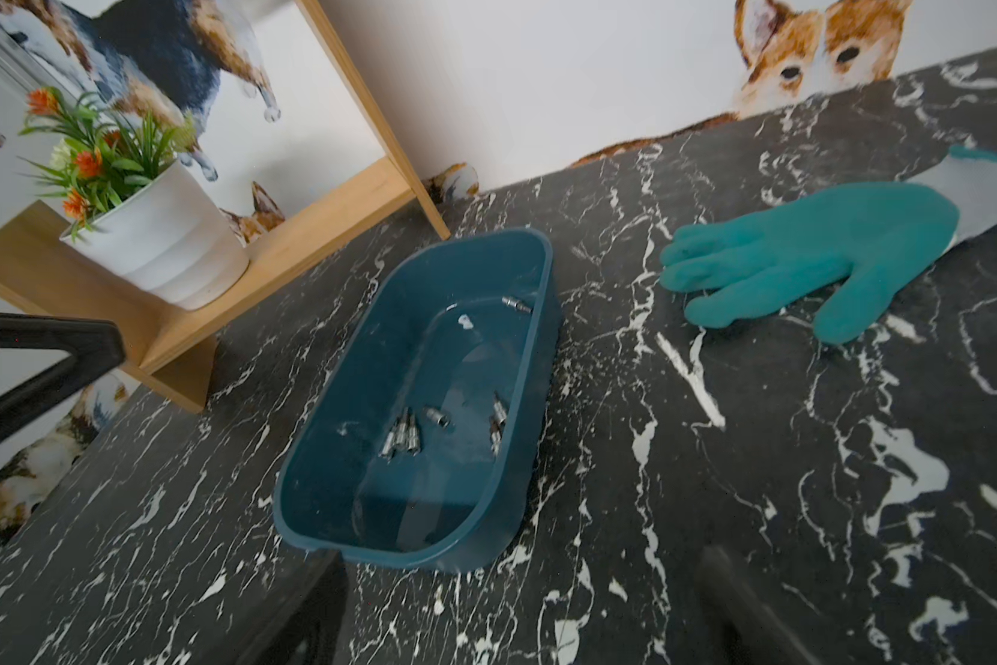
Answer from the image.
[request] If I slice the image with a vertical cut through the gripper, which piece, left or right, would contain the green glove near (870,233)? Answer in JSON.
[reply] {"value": "right"}
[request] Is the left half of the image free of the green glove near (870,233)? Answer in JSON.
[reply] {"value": "yes"}
